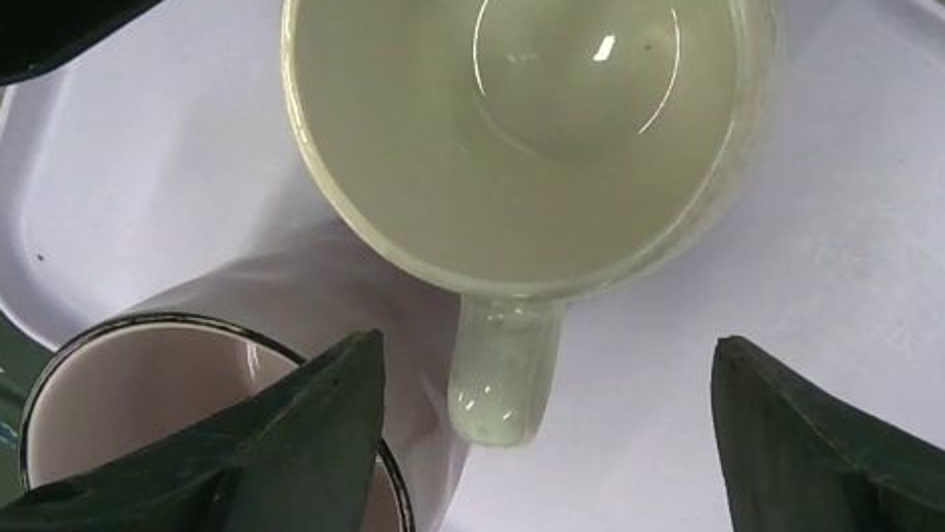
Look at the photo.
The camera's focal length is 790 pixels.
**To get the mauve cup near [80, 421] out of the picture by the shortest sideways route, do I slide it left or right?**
left

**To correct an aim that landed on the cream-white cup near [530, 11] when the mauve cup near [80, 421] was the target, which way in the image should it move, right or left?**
left

